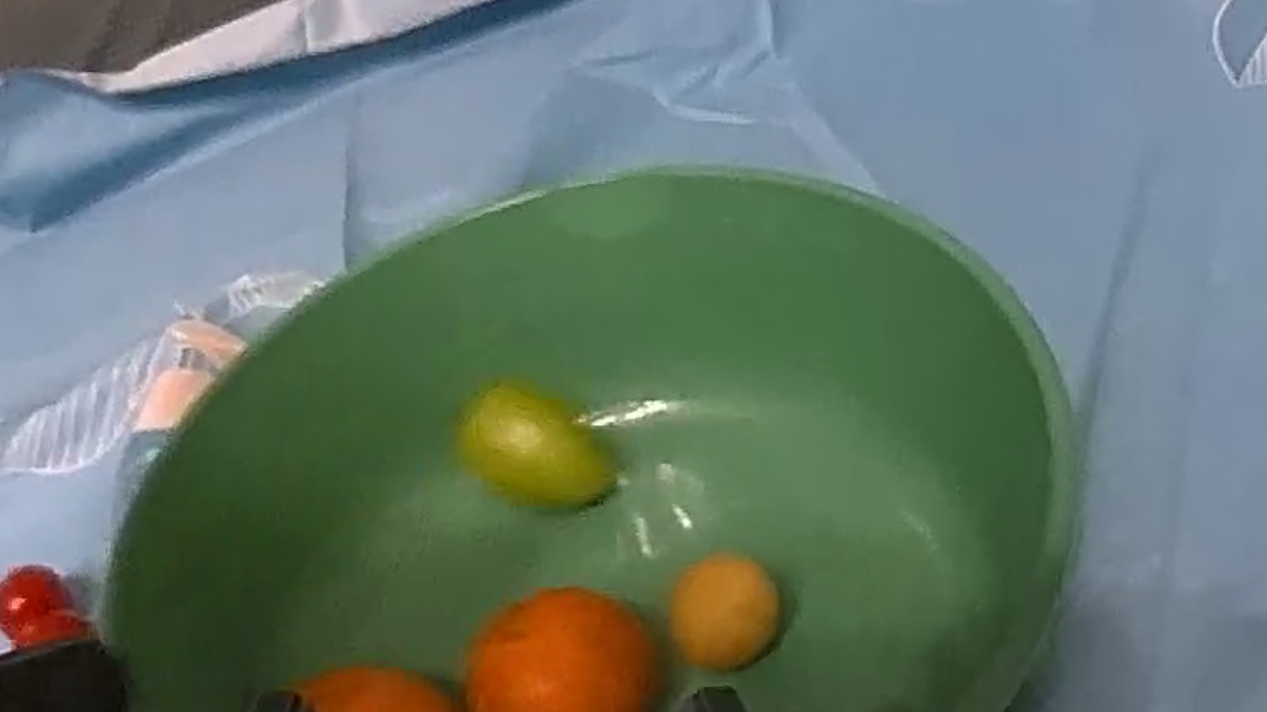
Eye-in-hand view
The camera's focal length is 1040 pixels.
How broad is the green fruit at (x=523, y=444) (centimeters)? 3.0
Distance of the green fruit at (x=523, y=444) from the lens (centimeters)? 28.1
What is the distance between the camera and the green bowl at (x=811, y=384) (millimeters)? 267
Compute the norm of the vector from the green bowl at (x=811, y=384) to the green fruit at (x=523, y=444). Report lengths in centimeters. 8.0
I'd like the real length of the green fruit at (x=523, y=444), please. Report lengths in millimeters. 46
